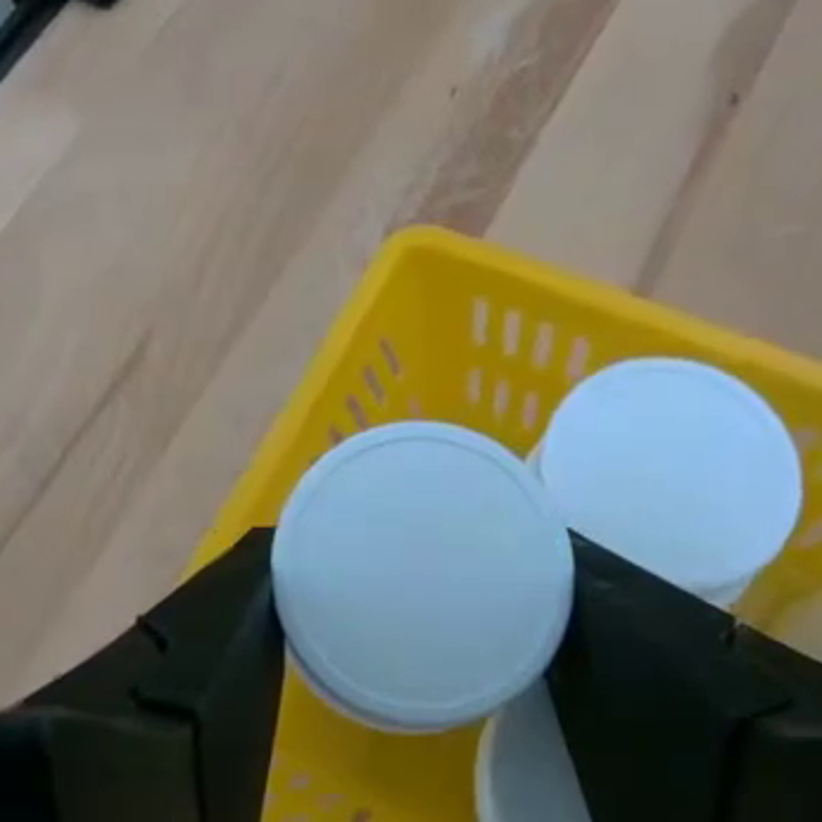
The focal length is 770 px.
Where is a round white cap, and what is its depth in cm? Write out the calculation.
Location: (419, 557)
Edges: (422, 424), (422, 730)
Apparent size = 730 − 424 = 306 px
Physical size ≈ 3.8 cm
Depth = focal length × physical size ÷ apparent size = 770 × 3.8 ÷ 306 = 9.6 cm
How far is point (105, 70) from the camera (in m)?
0.267
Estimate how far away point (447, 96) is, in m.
0.235
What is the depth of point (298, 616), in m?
0.095
